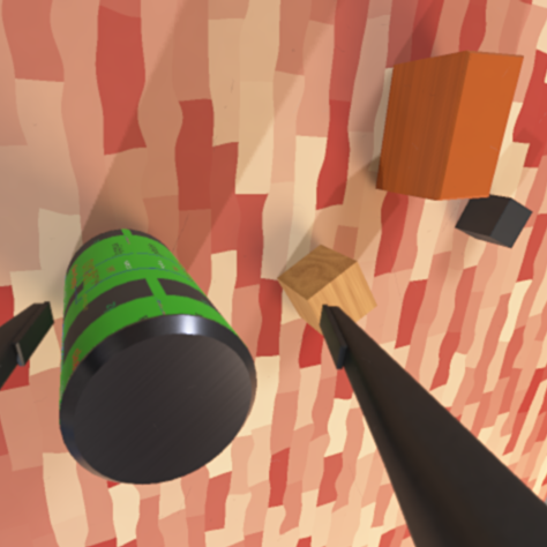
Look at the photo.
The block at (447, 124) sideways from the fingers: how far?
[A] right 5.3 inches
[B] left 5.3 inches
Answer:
[A]
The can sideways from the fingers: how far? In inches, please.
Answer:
left 0.5 inches
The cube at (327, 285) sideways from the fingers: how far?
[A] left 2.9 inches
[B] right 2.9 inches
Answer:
[B]
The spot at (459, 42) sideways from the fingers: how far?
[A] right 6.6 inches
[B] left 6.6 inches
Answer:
[A]
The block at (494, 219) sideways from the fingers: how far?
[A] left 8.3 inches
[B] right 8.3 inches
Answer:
[B]
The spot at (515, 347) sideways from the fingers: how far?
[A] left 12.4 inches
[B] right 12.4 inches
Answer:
[B]
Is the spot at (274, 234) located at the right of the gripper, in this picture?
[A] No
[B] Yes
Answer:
[B]
